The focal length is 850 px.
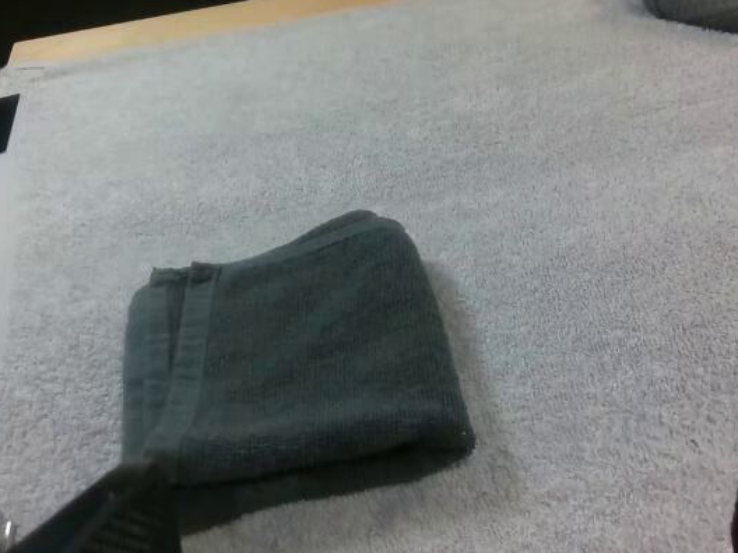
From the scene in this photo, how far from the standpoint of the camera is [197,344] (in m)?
0.378

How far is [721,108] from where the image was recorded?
1.571 feet

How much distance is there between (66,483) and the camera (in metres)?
0.368

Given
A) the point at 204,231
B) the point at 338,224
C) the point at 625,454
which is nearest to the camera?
the point at 625,454

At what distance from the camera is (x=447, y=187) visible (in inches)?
18.34

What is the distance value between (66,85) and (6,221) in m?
0.147

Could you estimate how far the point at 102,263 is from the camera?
1.523ft

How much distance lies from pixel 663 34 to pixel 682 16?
1.8 centimetres

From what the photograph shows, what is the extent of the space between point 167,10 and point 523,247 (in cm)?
42.0

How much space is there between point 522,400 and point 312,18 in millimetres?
369

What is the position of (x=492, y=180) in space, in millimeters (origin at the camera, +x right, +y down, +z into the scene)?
(67, -52, 464)

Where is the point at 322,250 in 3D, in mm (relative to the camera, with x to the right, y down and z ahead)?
(-22, -12, 393)

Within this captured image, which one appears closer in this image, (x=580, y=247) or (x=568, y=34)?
(x=580, y=247)

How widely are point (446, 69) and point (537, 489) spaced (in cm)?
30.9

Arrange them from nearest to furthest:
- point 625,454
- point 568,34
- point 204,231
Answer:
point 625,454 < point 204,231 < point 568,34

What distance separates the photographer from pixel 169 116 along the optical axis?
22.04 inches

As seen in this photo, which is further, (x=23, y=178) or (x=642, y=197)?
(x=23, y=178)

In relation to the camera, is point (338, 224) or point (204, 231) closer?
point (338, 224)

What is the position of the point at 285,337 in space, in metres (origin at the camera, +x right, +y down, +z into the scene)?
(-0.035, 0.026, 0.359)

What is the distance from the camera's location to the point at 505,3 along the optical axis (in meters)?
0.594

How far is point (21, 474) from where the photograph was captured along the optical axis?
37.4 cm

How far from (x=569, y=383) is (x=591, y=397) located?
0.038ft

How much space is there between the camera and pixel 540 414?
1.157ft
